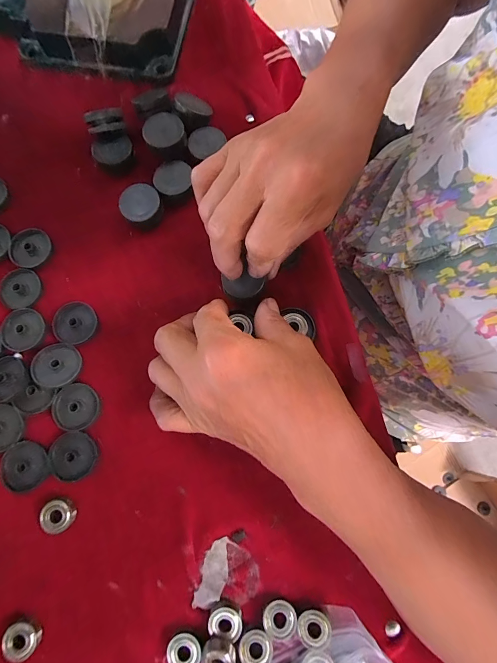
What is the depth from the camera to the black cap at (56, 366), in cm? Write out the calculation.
Edges: (30, 366), (82, 366)
Actual size across the view ≈ 3.9 cm
Apparent size = 82 - 30 = 52 px
Focal length ≈ 310 px
Distance = focal length × actual size / apparent size = 310 × 3.9 / 52 = 23.2 cm
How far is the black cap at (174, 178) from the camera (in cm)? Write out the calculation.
Edges: (152, 178), (190, 178)
Actual size across the view ≈ 3.2 cm
Apparent size = 190 - 152 = 38 px
Distance = focal length × actual size / apparent size = 310 × 3.2 / 38 = 26.1 cm
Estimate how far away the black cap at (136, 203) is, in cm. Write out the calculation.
Edges: (118, 203), (160, 203)
Actual size across the view ≈ 3.5 cm
Apparent size = 160 - 118 = 42 px
Distance = focal length × actual size / apparent size = 310 × 3.5 / 42 = 25.8 cm
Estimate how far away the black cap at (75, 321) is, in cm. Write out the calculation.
Edges: (52, 324), (98, 324)
Actual size across the view ≈ 3.6 cm
Apparent size = 98 - 52 = 46 px
Distance = focal length × actual size / apparent size = 310 × 3.6 / 46 = 24.3 cm
